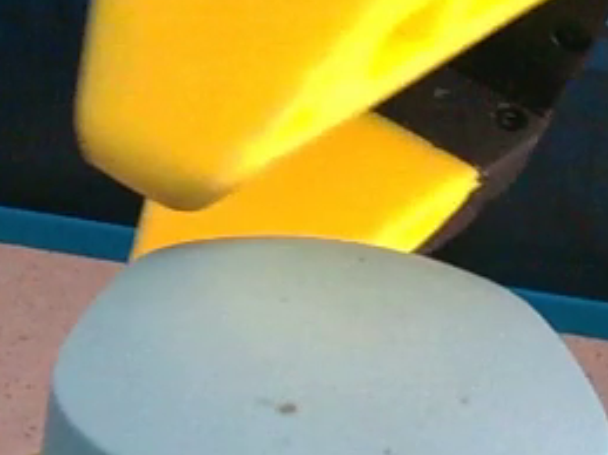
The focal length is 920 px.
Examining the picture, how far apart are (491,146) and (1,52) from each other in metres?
0.648

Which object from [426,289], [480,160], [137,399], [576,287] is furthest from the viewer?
[576,287]

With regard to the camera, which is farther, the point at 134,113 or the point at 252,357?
the point at 134,113

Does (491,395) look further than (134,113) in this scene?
No

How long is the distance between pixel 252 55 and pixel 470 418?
0.125 feet

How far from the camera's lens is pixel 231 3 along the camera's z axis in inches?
3.17

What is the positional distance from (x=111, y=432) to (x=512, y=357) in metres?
0.031

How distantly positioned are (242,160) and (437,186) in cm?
7.1

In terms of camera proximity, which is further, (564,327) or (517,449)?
(564,327)

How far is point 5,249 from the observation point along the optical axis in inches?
28.02

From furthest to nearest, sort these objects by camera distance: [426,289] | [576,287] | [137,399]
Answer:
1. [576,287]
2. [426,289]
3. [137,399]

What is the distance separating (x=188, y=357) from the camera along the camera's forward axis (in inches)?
2.49

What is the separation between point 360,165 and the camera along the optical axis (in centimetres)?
15.1

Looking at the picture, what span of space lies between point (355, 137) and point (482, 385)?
0.304 feet

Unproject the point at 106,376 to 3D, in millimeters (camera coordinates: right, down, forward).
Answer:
(-13, 10, 60)

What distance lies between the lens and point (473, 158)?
6.09 inches

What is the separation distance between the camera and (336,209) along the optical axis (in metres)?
0.146

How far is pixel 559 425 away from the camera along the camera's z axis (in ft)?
0.203

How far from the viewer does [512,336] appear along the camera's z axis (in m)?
0.072

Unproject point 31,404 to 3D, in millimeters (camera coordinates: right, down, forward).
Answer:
(-159, 103, 541)

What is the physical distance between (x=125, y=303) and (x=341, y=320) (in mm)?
17

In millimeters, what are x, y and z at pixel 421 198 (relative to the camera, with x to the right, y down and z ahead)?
(19, -5, 149)

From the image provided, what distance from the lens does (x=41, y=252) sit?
2.325ft
